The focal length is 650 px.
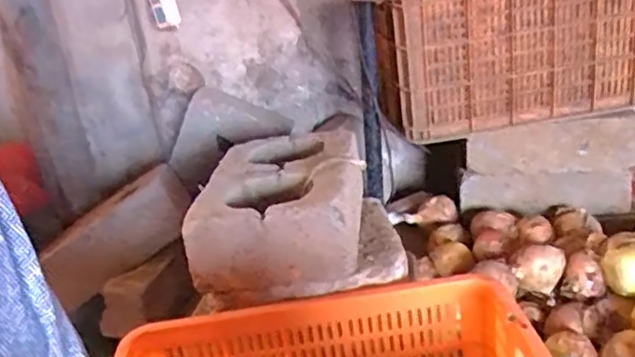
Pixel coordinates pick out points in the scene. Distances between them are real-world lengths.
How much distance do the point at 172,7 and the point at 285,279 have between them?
753mm

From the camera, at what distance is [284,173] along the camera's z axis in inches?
40.12

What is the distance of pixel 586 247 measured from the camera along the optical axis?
122.7cm

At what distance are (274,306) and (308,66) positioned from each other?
855 millimetres

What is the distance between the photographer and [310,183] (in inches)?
38.35

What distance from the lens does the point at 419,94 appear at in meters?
1.272

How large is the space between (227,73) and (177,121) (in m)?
0.171

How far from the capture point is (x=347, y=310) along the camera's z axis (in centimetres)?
92.0

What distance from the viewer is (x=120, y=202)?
49.71 inches

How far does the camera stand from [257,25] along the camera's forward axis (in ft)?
4.979

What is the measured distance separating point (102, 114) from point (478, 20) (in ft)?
3.041

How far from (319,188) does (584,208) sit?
73.7 centimetres

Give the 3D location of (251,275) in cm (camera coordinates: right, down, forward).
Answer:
(-9.3, 13.7, 91.1)

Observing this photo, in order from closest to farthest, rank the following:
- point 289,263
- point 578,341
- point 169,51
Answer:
point 289,263 → point 578,341 → point 169,51

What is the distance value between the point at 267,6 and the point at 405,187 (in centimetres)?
65.8

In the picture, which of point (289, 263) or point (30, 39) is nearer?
point (289, 263)

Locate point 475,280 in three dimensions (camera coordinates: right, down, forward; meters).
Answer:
(0.220, 0.142, 0.901)

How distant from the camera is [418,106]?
1.282 meters

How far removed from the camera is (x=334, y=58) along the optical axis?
1614 mm

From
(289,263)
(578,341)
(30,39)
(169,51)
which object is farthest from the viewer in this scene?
(169,51)

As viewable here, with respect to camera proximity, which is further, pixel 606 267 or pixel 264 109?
pixel 264 109

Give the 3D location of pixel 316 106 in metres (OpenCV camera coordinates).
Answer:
(-0.004, -0.187, 1.680)

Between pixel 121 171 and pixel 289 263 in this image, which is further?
pixel 121 171
